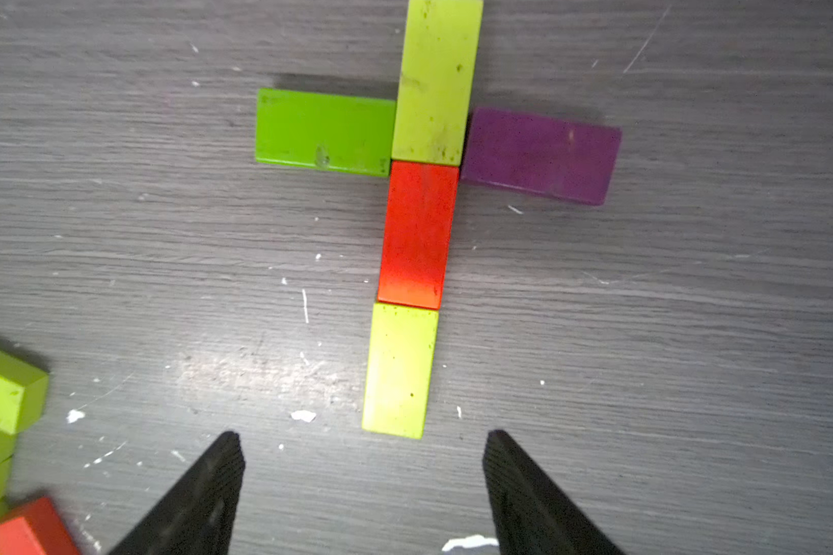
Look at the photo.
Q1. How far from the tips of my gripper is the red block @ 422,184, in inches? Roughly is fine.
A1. I estimate 4 inches.

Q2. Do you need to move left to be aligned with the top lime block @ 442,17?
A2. No.

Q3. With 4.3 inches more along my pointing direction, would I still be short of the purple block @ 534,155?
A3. No.

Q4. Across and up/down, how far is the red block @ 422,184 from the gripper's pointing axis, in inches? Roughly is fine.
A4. Shift 1 inch right and 2 inches up.

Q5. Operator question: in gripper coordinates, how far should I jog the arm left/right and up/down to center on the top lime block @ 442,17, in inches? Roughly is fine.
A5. It's 1 inch right and 4 inches up.

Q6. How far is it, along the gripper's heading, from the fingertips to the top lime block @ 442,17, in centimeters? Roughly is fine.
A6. The top lime block @ 442,17: 10 centimeters.

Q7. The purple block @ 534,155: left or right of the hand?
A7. It's right for the purple block @ 534,155.

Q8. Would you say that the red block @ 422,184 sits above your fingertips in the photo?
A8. Yes.

